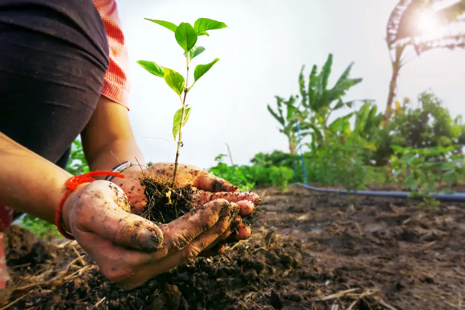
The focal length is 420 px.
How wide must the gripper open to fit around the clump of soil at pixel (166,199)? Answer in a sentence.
The real width of the clump of soil at pixel (166,199) is roughly 5.6 cm.
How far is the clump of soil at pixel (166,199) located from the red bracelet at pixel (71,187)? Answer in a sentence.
From the clump of soil at pixel (166,199) to the red bracelet at pixel (71,187) it is 10.7 cm.
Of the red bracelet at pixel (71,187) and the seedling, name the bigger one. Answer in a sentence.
Of the red bracelet at pixel (71,187) and the seedling, the object with the longer maximum extent is the seedling.
